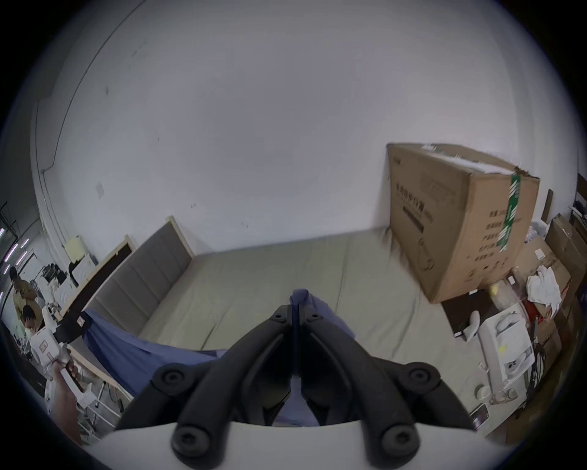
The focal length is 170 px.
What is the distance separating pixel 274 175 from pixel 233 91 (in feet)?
1.788

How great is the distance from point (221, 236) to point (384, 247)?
1087 millimetres

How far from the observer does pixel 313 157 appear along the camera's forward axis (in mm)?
860

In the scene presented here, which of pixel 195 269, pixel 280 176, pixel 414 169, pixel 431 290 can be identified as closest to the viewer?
pixel 431 290

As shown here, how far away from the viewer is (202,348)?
57.1 cm

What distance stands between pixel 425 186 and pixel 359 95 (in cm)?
55.4

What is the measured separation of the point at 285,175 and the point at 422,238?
0.756m

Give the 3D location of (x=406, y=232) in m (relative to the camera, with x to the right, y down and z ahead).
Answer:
(0.574, -0.013, 0.759)

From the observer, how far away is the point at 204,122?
2.611 ft

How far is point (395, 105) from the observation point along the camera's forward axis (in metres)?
0.628

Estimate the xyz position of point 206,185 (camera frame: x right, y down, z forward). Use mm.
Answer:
(-572, -324, 1019)

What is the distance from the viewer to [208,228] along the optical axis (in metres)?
1.196

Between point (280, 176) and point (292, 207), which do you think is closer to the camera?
point (280, 176)

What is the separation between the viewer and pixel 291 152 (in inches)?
33.88

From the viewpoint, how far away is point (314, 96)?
0.681 metres

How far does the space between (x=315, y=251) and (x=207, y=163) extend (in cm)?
85.5

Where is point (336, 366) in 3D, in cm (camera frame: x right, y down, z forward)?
(1.7, 5.1, 5.4)

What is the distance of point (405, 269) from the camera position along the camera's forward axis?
27.14 inches

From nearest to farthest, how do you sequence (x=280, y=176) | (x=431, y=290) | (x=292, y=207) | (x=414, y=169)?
(x=431, y=290) < (x=414, y=169) < (x=280, y=176) < (x=292, y=207)

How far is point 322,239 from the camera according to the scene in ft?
3.512

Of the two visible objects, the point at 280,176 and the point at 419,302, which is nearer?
the point at 419,302

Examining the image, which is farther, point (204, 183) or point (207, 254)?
point (207, 254)

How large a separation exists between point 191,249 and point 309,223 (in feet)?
3.284
